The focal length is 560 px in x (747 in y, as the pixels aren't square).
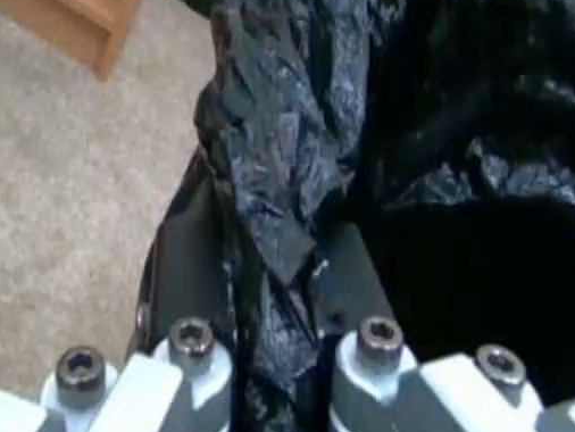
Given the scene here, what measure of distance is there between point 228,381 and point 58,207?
52.1cm

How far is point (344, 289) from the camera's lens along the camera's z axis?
10.6 centimetres

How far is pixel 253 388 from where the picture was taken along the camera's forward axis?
0.094 m

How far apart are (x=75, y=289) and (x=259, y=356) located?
464 millimetres

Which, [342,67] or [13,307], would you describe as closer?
[342,67]

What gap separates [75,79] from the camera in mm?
697

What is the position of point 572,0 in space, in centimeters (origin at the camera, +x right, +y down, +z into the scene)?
(8.0, -4.6, 17.3)

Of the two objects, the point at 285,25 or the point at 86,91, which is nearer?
the point at 285,25

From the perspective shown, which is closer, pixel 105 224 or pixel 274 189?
pixel 274 189

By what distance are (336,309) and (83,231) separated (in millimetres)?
508

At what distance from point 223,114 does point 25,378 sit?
15.51 inches

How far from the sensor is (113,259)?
1.837 ft

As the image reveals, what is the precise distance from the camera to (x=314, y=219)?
4.42 inches

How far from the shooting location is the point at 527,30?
171 mm

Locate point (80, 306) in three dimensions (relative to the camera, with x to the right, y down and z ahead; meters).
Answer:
(-0.196, 0.064, 0.502)

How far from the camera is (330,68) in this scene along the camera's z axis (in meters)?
0.127

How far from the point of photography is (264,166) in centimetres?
11.0
